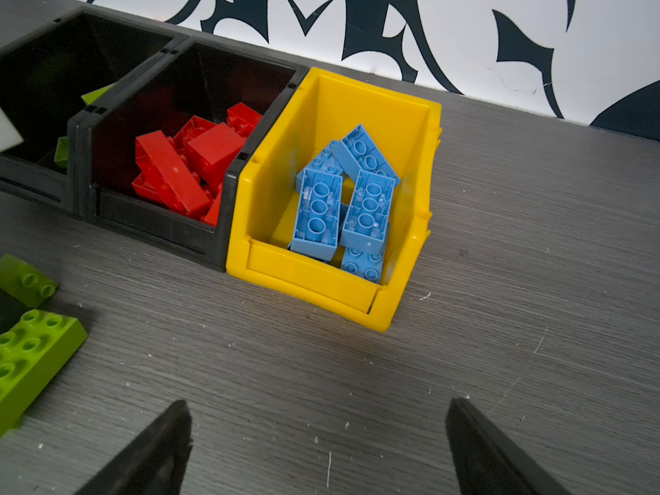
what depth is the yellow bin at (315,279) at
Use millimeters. 196 mm.
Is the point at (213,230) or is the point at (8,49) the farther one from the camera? The point at (8,49).
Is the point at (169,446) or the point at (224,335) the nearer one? The point at (169,446).
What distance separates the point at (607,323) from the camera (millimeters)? 249 mm.
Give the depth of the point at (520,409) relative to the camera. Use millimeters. 206 mm.
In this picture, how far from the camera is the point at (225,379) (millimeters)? 195 mm.
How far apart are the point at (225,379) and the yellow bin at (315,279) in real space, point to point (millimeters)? 89 mm.
